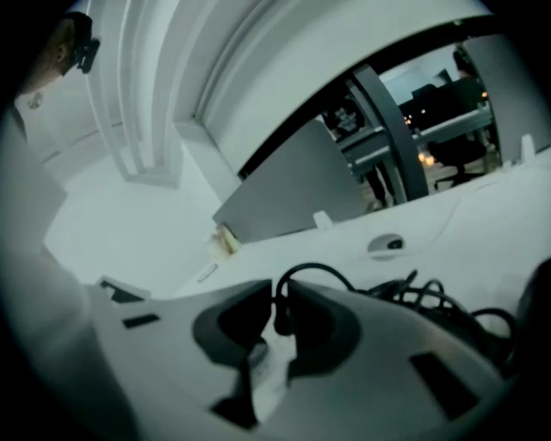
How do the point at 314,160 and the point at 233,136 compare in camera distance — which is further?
the point at 233,136

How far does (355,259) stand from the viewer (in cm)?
19.4

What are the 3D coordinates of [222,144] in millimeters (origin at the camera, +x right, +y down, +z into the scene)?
(-394, -516, 803)

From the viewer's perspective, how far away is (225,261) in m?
0.657

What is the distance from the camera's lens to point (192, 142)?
29.12 inches

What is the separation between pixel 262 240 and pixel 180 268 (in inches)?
44.32

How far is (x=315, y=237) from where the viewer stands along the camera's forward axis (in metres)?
0.343

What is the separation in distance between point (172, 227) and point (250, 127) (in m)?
1.260

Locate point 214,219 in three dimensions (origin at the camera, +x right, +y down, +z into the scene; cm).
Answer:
(-40.4, 1.1, 77.5)

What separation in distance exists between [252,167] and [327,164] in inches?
30.94

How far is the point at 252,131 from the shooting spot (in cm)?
62.5

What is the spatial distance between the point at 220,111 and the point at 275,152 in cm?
71.4

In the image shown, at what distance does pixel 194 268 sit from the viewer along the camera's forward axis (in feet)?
3.873

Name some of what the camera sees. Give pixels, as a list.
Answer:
- black plug (281, 316)

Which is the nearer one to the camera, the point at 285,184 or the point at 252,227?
the point at 285,184

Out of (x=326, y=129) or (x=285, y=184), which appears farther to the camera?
(x=285, y=184)

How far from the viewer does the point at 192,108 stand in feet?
2.187

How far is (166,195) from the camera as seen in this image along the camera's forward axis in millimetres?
1187
